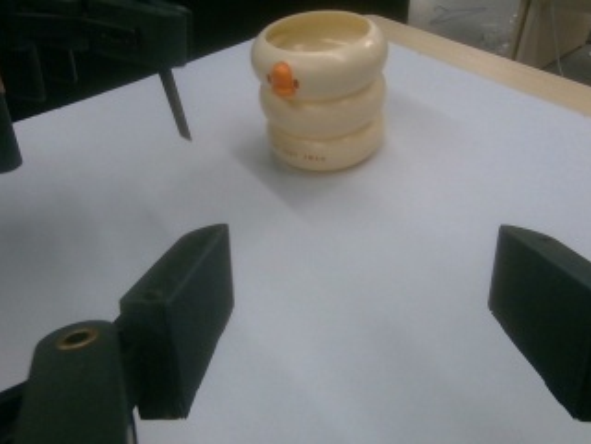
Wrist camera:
Any idea how far the cup seen at x=322, y=84 is from point x=146, y=128 in inches?
A straight line from the cup seen at x=322, y=84 to point x=146, y=128 would be 8.7 inches long.

From where this photo was taken, how far away is the cup seen at x=322, y=84 in inches?
The image puts the cup seen at x=322, y=84 at a depth of 10.7 inches.

If you measured from the camera, would point x=298, y=352 or point x=436, y=32 be closer?
Measured from the camera, the closer of point x=298, y=352 and point x=436, y=32 is point x=298, y=352.

So which is further, point x=146, y=128 or point x=181, y=19?
Checking point x=146, y=128 against point x=181, y=19, the farther from the camera turns out to be point x=146, y=128.

How much distance separates the camera from point x=85, y=137 in inches?
By my estimate, point x=85, y=137 is 16.4 inches from the camera.

Measure how far point x=410, y=396 and point x=180, y=333 are from each other. Report lengths in inches.
distance from point x=410, y=396 to point x=180, y=333 is roughly 6.6 inches

